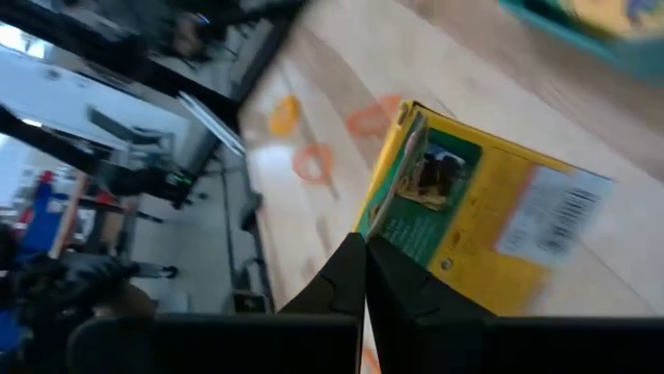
Judge whether pixel (x=595, y=23) lies more than 40 cm away from the camera. Write 1 for yes and 0 for no.
=> 0
Tell me the distance from the camera to pixel (x=557, y=224). Answer in centimeters.
=> I'd estimate 11.2 cm.
Distance of pixel (x=34, y=81) from the lens, in centimeters?
=> Maybe 297.0 cm.
i need the depth for pixel (x=64, y=181)
Answer in centimeters.
=> 318.4 cm.
How far away from the viewer does pixel (x=252, y=58) sit, in centimeters?
=> Its depth is about 64.3 cm.
If you stretched a string from pixel (x=595, y=23) straight to pixel (x=64, y=181), how long would it be, in centimeters?
=> ~403.2 cm
